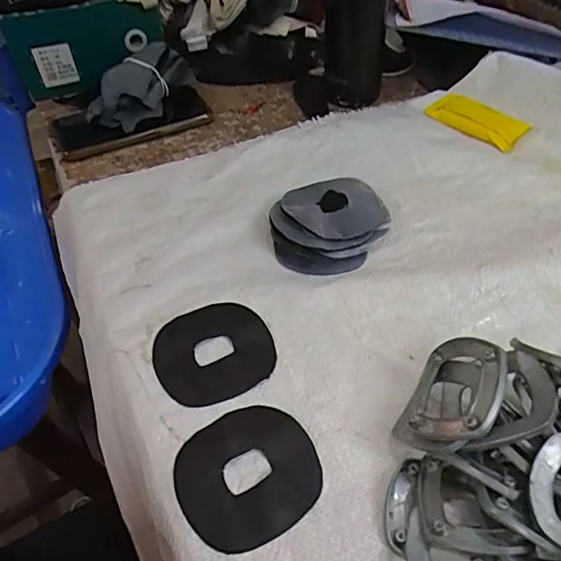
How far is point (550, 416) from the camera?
24.8 centimetres

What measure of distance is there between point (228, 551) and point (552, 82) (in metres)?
0.518

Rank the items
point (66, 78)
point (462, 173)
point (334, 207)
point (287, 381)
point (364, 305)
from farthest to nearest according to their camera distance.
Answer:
point (66, 78) > point (462, 173) > point (334, 207) > point (364, 305) > point (287, 381)

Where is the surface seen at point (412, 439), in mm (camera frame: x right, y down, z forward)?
(75, 91, 287)

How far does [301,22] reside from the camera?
26.78 inches

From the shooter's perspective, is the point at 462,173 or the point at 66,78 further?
the point at 66,78

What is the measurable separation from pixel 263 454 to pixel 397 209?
25.3 centimetres

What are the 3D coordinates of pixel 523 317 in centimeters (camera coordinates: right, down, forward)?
(17.6, 2.6, 36.5)

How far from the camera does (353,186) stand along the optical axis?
1.467ft

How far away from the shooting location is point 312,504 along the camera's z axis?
283mm

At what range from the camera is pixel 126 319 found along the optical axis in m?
0.373

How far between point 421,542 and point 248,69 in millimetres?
588

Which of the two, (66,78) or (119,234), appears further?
(66,78)

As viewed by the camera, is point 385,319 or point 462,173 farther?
point 462,173

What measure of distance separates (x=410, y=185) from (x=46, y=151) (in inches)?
40.40

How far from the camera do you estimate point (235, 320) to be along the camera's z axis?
37.0 cm

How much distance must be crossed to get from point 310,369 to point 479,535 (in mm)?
139

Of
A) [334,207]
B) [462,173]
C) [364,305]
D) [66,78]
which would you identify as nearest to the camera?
[364,305]

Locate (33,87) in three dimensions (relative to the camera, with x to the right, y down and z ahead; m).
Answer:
(-0.300, -0.235, 0.612)

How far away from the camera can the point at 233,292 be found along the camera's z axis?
389 millimetres

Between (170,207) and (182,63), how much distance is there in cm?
23.9

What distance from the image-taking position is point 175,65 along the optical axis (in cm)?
58.7

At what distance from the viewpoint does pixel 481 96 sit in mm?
568
